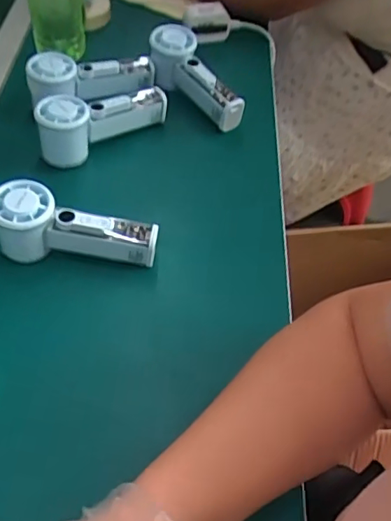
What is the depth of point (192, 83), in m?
0.62
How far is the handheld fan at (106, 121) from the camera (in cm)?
59.4
